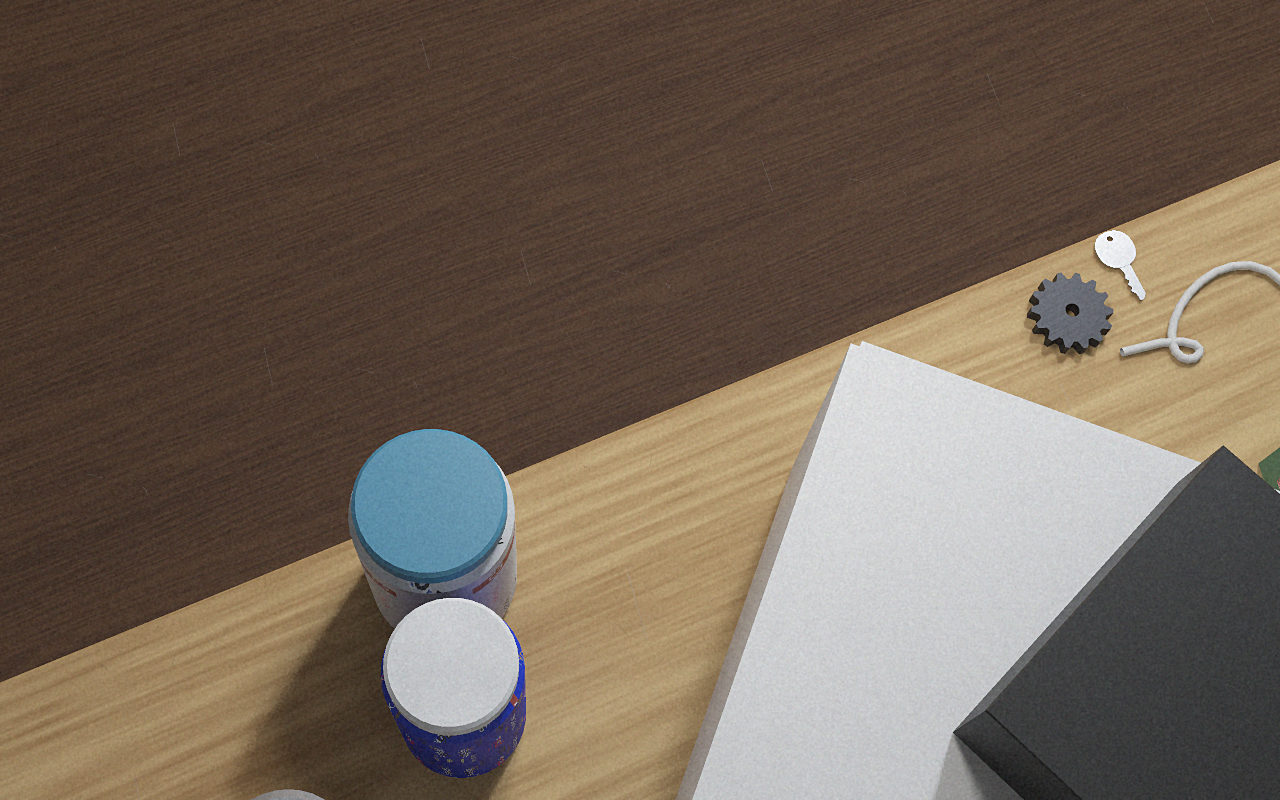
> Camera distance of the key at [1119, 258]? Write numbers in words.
one hundred two centimetres
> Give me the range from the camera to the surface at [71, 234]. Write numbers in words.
one hundred eighty-seven centimetres
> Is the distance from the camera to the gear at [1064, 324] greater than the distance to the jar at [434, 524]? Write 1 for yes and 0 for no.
1
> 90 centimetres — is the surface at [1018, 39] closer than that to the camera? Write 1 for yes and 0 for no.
0
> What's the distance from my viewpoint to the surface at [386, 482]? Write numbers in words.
seventy-nine centimetres
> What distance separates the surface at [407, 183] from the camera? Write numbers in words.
one hundred ninety-two centimetres
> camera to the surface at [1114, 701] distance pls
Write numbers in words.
sixty-seven centimetres
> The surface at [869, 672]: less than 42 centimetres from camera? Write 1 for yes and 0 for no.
0
